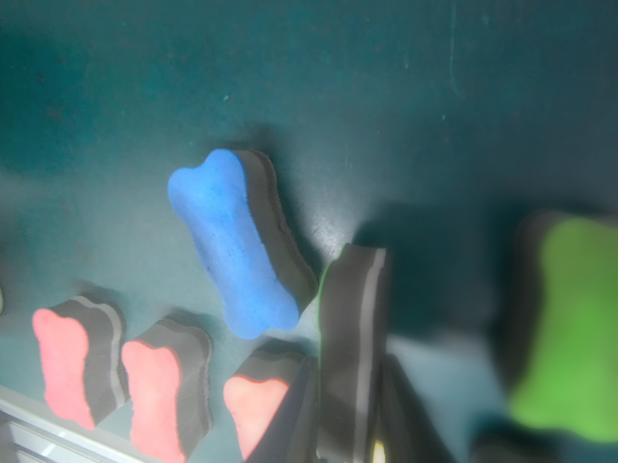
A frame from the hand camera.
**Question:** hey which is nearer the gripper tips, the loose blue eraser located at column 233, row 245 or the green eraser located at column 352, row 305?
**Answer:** green eraser

